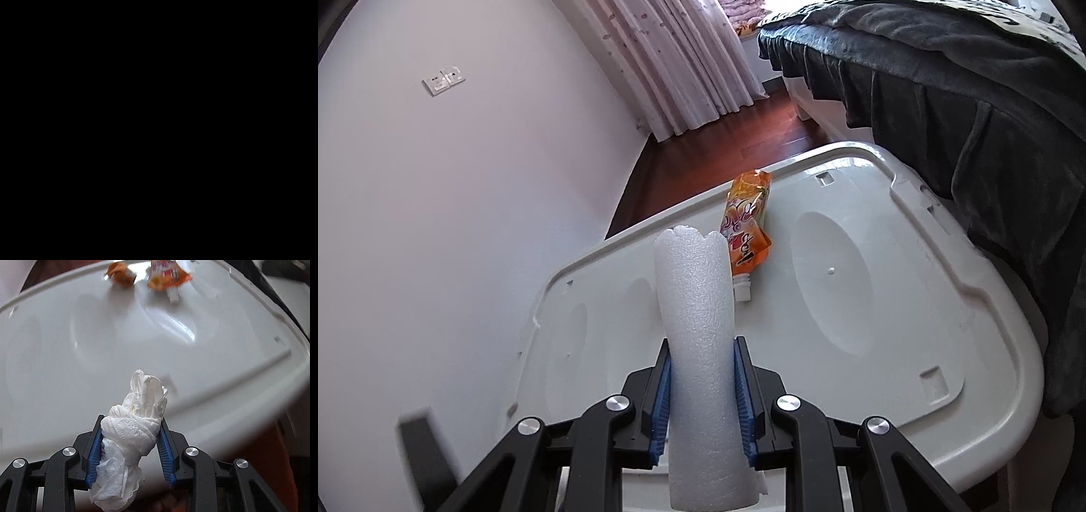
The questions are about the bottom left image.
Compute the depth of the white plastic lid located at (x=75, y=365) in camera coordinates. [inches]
7.8in

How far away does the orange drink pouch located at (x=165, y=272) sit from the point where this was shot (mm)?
254mm

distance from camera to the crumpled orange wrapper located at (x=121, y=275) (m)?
0.254m

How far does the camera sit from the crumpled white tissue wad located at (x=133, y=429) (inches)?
3.5in

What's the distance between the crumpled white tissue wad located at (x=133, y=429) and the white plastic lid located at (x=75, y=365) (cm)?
15.0cm

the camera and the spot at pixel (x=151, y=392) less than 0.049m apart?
No

